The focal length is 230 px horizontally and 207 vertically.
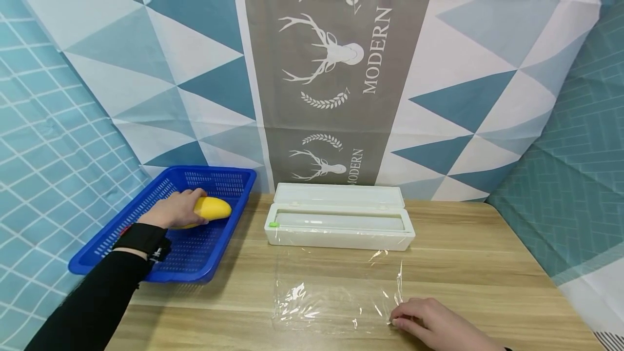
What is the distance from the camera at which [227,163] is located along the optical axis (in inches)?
25.32

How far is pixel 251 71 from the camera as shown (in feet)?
1.489

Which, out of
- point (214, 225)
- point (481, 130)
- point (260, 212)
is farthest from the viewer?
point (260, 212)

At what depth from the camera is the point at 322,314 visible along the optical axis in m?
0.440

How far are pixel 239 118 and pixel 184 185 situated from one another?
1.046ft

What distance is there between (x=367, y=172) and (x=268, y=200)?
12.33 inches

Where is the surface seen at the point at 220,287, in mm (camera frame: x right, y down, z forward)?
(-203, 261, 475)

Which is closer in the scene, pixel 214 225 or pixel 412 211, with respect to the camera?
pixel 214 225

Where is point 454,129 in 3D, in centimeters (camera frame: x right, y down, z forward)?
(30.7, -11.4, 50.7)

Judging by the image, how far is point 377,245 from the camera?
1.706 ft

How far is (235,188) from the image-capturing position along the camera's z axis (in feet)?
2.222

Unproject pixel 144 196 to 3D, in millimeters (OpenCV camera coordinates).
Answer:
(-426, 58, 557)

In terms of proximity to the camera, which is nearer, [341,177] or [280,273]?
[280,273]

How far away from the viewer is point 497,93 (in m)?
0.441

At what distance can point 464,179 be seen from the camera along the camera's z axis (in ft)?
2.042

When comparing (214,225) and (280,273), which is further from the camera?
(214,225)

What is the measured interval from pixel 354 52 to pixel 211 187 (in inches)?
21.77

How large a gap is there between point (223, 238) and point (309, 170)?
28.8 centimetres

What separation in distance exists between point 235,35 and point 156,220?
399 millimetres

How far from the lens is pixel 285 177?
666 mm

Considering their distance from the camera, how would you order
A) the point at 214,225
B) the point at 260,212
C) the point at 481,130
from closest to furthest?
the point at 481,130 < the point at 214,225 < the point at 260,212

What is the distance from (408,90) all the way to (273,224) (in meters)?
0.428

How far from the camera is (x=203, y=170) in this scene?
0.656 meters
